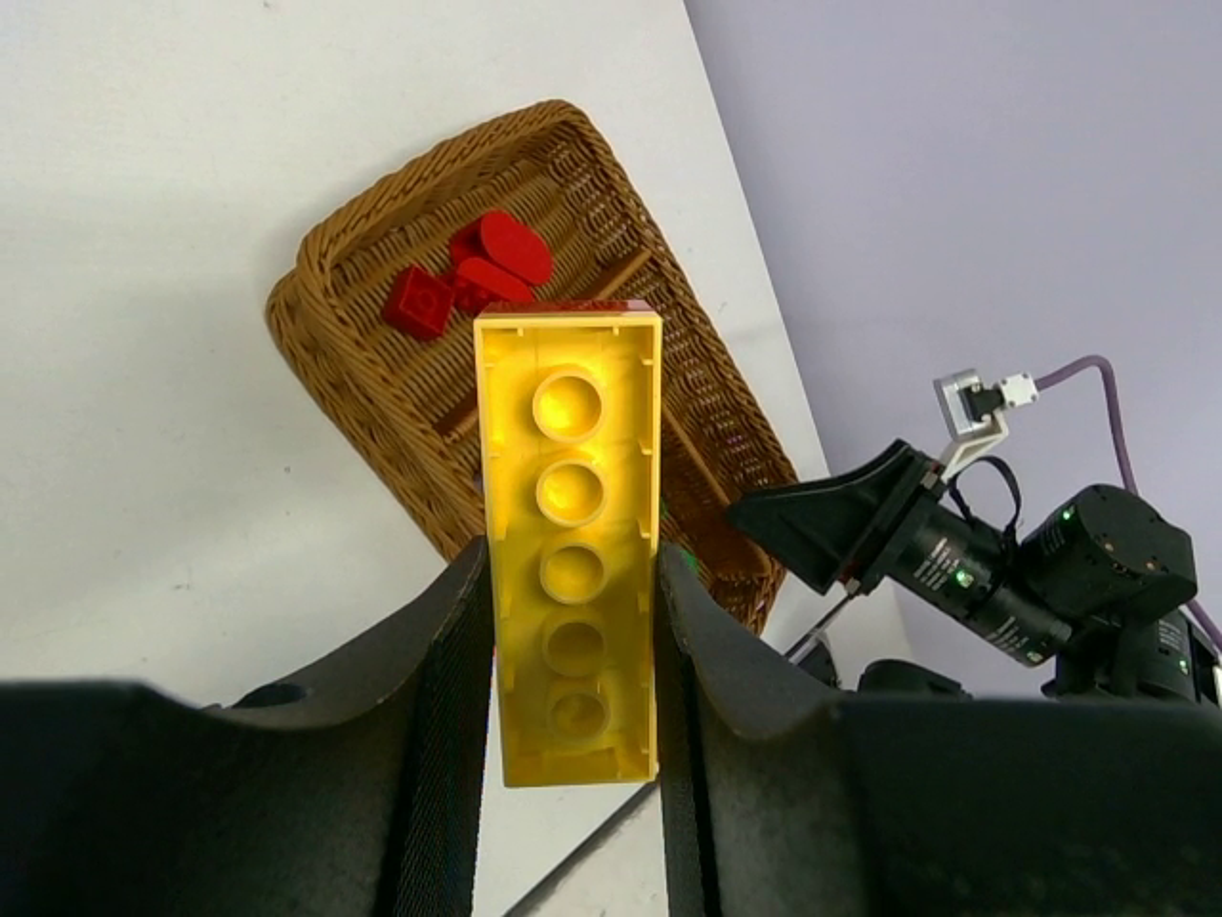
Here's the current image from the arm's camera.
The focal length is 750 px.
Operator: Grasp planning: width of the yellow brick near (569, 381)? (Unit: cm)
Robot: Probably around 3.1 cm.
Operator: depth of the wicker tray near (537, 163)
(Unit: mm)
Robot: Estimated at 559 mm.
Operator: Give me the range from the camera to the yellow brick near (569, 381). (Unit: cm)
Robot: Maybe 13.0 cm.
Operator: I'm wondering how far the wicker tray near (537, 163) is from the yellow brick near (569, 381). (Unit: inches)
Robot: About 18.9 in, straight-line.
